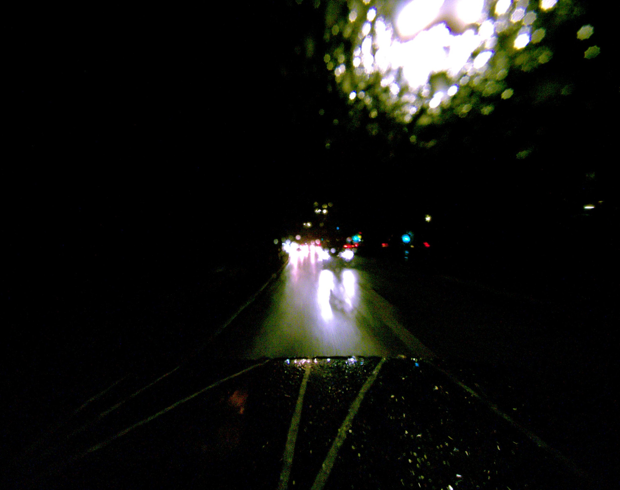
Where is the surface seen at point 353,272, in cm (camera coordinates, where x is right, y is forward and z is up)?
(231, 1195, -140)

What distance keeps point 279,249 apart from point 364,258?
9010mm

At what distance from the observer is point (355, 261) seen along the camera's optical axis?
716 inches

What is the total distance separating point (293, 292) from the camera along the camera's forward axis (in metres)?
7.41

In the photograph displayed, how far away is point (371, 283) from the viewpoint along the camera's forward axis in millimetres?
8638

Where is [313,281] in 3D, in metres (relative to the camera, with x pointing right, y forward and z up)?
(0.11, 9.53, -1.47)

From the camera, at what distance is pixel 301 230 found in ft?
228

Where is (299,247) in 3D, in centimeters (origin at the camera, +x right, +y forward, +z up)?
(-249, 4546, -7)

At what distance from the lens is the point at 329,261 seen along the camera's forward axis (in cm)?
1498

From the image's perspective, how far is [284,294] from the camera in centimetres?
734

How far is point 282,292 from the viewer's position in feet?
24.7

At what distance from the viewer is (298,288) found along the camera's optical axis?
8.07 meters

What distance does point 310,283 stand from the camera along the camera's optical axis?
8909mm

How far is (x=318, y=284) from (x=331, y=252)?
6381 millimetres
